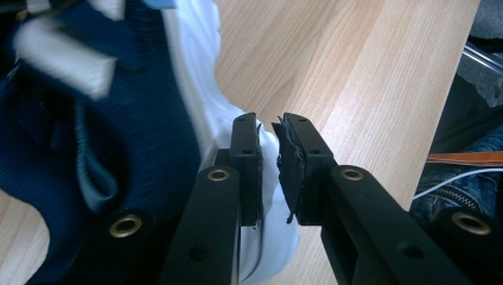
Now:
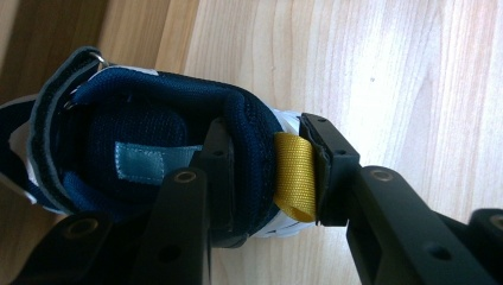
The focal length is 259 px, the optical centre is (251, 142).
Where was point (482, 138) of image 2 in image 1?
hidden
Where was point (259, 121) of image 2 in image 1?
moved
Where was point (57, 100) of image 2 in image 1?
out of view
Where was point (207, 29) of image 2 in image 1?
out of view
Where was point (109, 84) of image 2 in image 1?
out of view
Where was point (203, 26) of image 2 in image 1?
out of view
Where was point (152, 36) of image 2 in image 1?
out of view
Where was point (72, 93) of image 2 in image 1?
out of view
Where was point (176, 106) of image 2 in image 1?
out of view
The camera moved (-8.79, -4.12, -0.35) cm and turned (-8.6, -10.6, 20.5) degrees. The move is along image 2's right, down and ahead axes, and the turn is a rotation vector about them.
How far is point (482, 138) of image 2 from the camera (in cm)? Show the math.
Same point in image 1: hidden, so can't triangulate
Depth ≈ 17.9 cm
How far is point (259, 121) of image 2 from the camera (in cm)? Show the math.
Same point in image 1: it moved, so can't triangulate
Depth ≈ 10.2 cm
